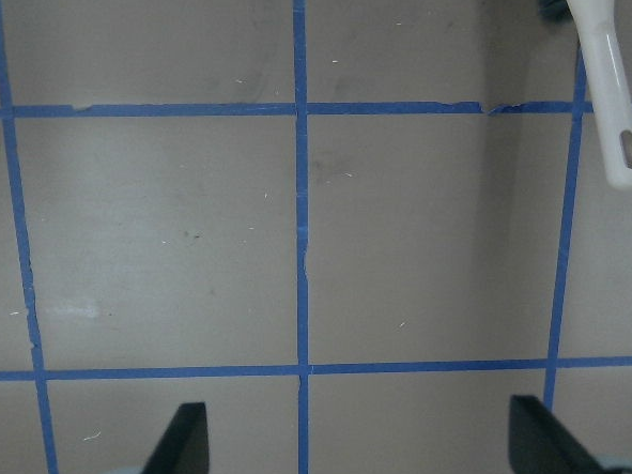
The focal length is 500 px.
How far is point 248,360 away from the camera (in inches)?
18.30

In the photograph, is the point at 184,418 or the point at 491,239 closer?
the point at 184,418

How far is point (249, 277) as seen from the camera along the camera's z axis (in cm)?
44.6

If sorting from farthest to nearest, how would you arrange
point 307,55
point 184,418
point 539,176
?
1. point 539,176
2. point 307,55
3. point 184,418

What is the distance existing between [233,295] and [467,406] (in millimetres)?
250

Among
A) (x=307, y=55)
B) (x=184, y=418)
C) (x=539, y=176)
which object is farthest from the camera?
(x=539, y=176)

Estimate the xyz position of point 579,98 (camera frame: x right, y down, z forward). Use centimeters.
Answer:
(22.4, -11.7, 41.9)

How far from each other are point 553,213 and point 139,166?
14.33 inches

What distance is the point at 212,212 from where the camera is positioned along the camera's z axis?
17.00 inches

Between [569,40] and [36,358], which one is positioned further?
[36,358]

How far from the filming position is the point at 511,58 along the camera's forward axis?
1.346 ft

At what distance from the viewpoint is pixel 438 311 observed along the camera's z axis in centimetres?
46.0

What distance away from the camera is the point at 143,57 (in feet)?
1.317

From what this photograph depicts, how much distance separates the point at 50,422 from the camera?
0.474 meters

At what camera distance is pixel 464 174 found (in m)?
0.431

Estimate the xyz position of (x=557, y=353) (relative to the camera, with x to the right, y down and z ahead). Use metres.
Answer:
(0.230, 0.111, 0.473)

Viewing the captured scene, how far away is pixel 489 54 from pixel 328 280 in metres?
0.236

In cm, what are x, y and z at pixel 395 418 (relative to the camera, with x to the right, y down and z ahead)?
(7.7, 17.7, 48.4)

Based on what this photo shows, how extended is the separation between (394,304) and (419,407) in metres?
0.109

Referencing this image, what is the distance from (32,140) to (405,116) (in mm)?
313

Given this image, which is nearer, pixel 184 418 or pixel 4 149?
pixel 184 418

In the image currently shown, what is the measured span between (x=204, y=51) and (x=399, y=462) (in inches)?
16.67

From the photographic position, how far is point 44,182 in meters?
0.422
